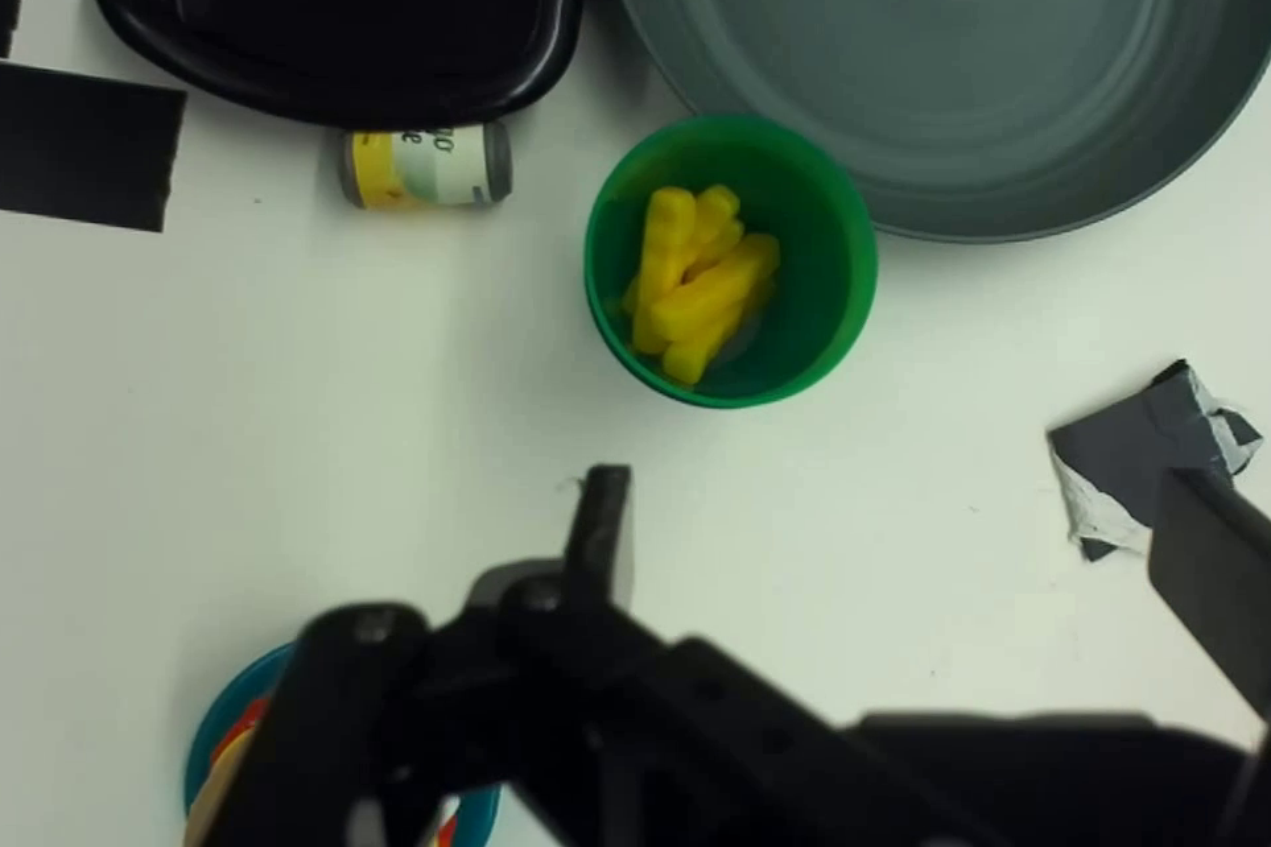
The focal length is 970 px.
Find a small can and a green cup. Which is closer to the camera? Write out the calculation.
Small can: at (437, 165), depth ≈ 31.4 cm
Green cup: at (742, 152), depth ≈ 27.0 cm
Depths: 27.0 < 31.4
Closer: green cup
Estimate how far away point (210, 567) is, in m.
0.323
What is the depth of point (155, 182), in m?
0.327
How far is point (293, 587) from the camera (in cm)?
32.6
